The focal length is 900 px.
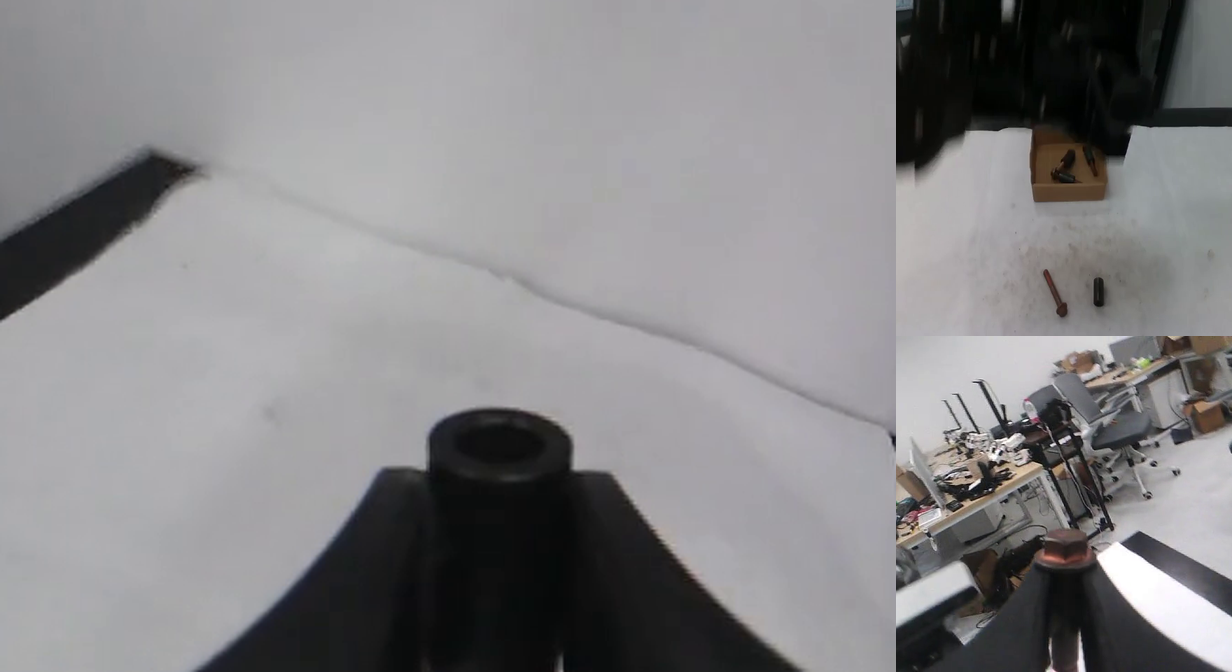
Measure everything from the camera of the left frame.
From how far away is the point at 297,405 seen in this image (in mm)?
580

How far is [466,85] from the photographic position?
62.2cm

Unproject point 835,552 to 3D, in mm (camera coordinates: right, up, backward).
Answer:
(242, -135, -569)

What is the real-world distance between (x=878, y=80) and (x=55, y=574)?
521 millimetres

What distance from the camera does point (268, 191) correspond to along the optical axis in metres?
0.75

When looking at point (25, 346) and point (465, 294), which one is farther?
point (465, 294)

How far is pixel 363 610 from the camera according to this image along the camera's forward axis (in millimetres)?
83

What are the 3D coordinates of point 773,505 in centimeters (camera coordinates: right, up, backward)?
(21.0, -10.9, -58.8)

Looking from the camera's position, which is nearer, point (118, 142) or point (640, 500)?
point (640, 500)

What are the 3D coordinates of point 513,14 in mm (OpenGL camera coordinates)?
(42, 209, -576)

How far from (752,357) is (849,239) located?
0.397 ft

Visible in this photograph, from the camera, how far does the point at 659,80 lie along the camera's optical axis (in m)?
0.57

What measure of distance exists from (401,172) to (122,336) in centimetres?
23.6

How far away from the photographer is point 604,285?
0.69m

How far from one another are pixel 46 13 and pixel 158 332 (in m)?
0.30

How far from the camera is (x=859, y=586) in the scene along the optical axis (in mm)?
548

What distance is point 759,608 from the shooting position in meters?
0.52

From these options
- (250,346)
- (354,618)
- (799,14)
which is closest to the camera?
(354,618)

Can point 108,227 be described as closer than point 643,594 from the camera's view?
No

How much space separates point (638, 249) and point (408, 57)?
216 mm

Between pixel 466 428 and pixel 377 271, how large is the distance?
601 mm

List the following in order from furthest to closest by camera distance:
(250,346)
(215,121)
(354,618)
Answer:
(215,121) → (250,346) → (354,618)

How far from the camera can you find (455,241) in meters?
0.72
